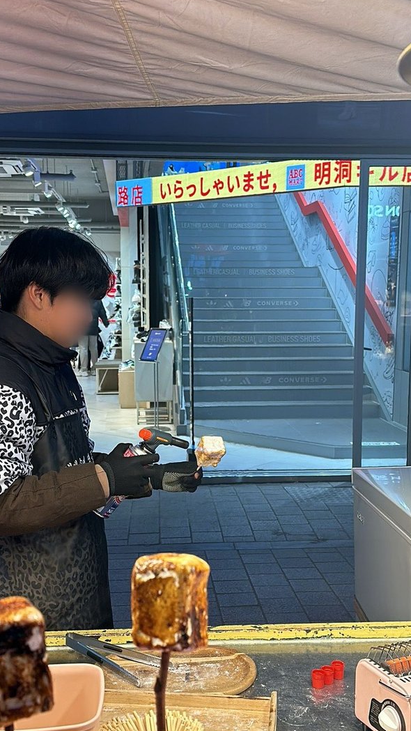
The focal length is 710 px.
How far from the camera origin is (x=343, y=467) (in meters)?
7.10

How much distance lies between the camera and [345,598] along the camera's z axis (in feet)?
13.3

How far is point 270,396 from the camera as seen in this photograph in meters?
9.63

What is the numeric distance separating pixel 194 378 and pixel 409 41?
7966 millimetres

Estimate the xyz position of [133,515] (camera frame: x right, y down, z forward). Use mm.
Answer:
(-602, 1251, 5853)

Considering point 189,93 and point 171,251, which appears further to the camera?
point 171,251

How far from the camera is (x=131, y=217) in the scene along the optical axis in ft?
43.8

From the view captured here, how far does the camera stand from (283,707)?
4.13ft

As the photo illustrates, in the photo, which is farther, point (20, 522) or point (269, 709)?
point (20, 522)

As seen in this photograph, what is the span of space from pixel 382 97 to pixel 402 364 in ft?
12.2

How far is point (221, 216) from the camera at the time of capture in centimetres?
1326

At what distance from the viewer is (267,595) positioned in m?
4.10

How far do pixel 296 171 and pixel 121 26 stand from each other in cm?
711

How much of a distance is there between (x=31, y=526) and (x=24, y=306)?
55 centimetres

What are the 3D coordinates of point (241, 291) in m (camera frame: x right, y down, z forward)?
(0.57, -1.17, 11.41)

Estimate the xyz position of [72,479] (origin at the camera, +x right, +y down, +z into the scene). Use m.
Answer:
(-0.30, 0.26, 1.60)

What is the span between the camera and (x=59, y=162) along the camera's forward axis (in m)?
15.9

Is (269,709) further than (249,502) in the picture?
No

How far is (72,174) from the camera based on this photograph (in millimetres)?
13442

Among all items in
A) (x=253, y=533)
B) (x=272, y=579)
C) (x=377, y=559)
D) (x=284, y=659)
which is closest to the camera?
(x=284, y=659)

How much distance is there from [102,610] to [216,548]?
10.5 ft

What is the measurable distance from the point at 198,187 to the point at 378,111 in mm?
5509

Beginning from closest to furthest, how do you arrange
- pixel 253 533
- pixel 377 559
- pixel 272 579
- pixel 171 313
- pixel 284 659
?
pixel 284 659 < pixel 377 559 < pixel 272 579 < pixel 253 533 < pixel 171 313
